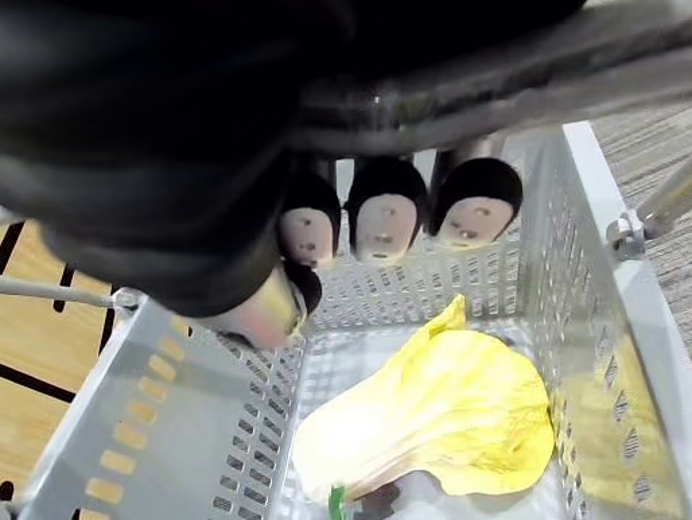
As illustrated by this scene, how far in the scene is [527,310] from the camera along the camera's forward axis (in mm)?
322

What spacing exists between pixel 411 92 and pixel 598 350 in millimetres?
139

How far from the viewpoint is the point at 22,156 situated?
4.8 cm

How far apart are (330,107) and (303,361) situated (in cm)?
34.5

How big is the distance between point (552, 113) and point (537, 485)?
0.283 meters

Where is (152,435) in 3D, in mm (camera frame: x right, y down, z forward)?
(-113, 103, 224)

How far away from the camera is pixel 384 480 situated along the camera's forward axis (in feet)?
0.912

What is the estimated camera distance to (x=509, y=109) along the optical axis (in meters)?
0.065

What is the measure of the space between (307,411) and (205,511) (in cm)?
12.5

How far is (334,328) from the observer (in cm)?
39.9

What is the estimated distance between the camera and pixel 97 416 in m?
0.195

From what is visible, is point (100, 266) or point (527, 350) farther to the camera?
point (527, 350)

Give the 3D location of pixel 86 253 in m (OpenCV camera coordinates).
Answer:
(-0.041, -0.001, 0.061)

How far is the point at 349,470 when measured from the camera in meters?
0.278

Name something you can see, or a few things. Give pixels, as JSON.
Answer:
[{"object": "yellow cabbage", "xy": [438, 410]}]

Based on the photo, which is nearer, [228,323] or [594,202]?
[228,323]

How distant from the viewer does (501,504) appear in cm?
27.5
